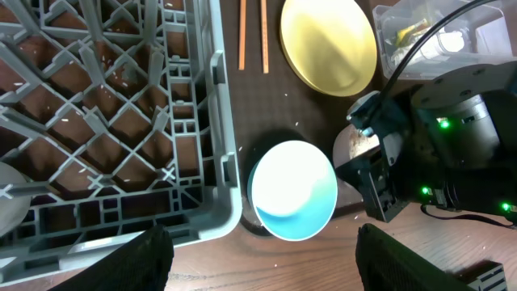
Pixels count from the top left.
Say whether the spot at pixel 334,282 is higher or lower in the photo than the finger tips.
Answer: lower
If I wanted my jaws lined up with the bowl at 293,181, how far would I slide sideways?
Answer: right by 46 millimetres
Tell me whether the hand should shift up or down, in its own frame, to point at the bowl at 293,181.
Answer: down
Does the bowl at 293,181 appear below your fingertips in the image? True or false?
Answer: false
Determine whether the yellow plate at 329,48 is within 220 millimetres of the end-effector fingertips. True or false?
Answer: false
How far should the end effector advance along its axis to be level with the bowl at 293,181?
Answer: 233 millimetres
